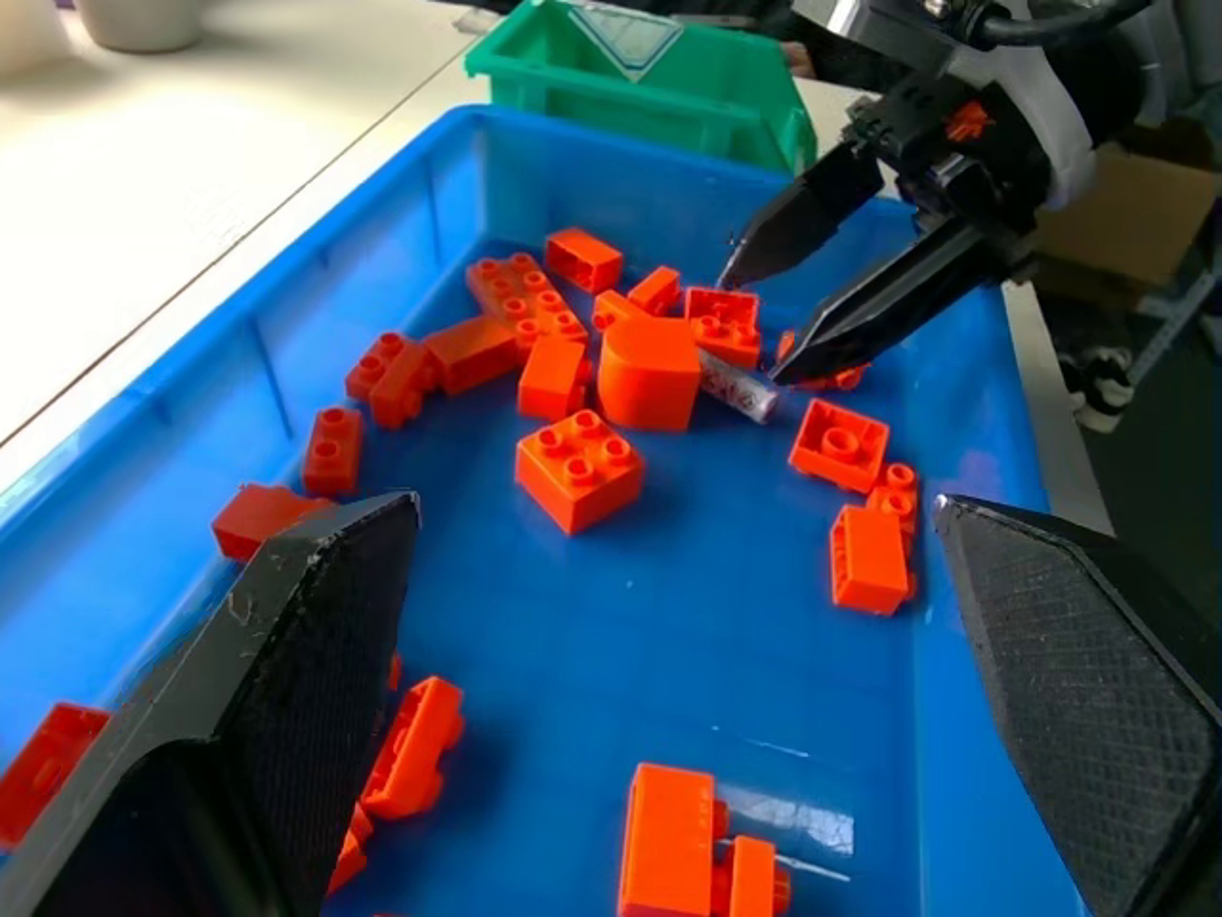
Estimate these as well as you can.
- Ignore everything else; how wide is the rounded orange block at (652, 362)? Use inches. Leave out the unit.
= 1.4
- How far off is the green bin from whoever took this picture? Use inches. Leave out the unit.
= 12.7
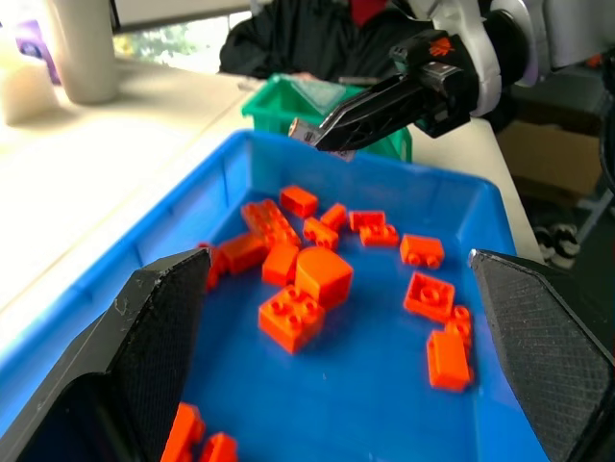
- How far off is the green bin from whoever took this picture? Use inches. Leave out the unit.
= 17.7
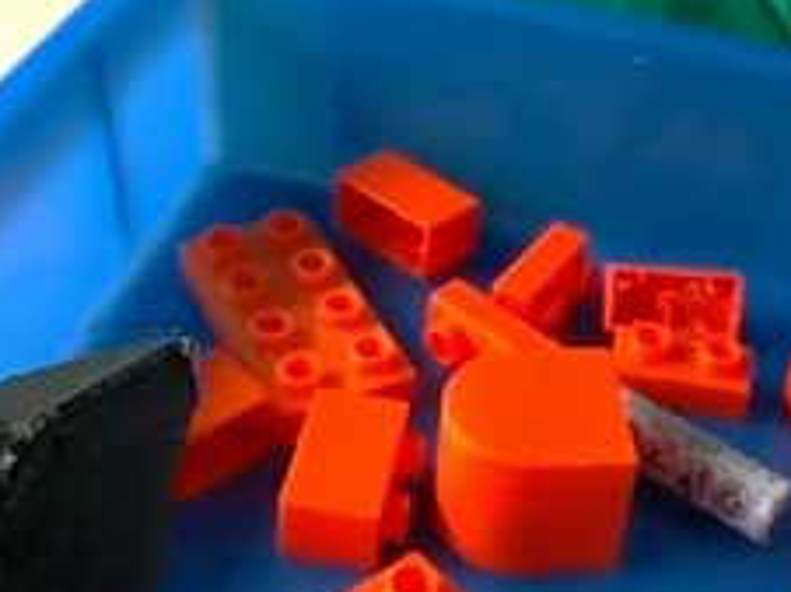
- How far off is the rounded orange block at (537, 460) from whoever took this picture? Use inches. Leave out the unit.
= 9.3
